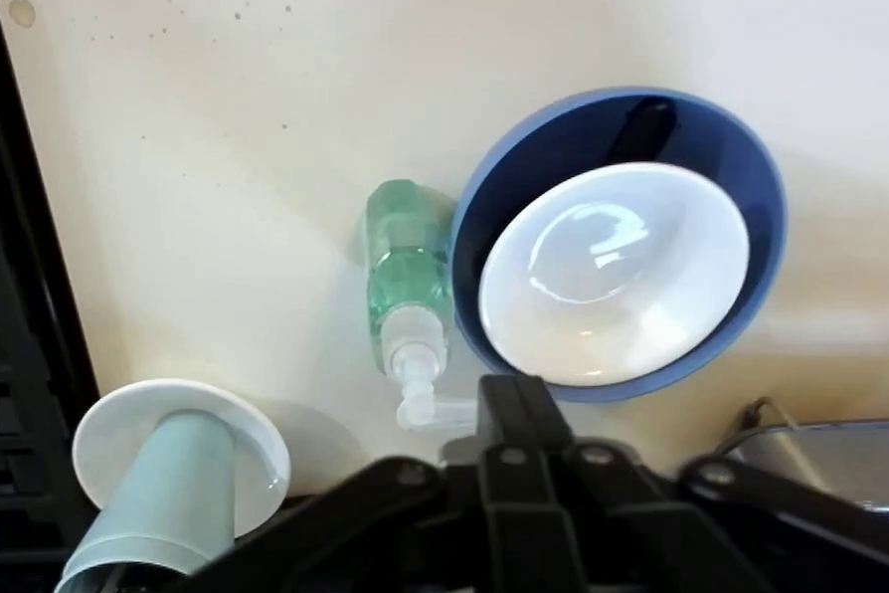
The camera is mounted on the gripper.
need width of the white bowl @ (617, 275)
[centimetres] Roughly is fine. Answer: I'd put it at 14 cm.
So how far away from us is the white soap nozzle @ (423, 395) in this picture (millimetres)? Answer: 300 mm, roughly.
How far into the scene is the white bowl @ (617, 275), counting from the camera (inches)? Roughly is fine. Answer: It's about 16 in away.
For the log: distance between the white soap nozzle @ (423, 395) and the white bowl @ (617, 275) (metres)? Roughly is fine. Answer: Somewhere around 0.17 m.
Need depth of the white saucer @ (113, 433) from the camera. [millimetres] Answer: It's roughly 470 mm from the lens.
